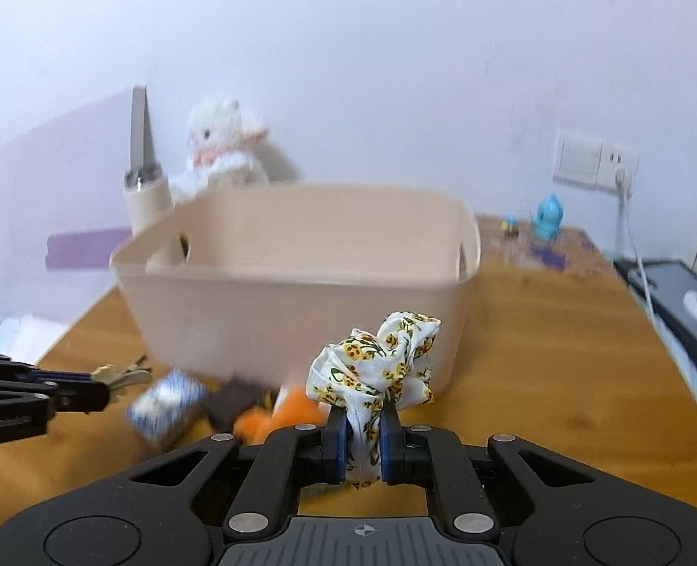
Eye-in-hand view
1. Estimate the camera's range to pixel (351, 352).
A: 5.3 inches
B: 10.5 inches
A: 5.3 inches
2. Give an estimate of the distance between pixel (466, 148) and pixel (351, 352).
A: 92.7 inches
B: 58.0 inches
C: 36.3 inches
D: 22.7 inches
D: 22.7 inches
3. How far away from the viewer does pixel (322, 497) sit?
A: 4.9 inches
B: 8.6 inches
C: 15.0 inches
B: 8.6 inches
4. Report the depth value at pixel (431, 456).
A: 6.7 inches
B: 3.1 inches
B: 3.1 inches
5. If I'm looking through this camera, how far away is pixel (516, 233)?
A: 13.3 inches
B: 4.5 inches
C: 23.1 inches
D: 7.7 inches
C: 23.1 inches
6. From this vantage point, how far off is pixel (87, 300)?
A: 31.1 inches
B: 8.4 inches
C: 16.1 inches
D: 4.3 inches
A: 31.1 inches
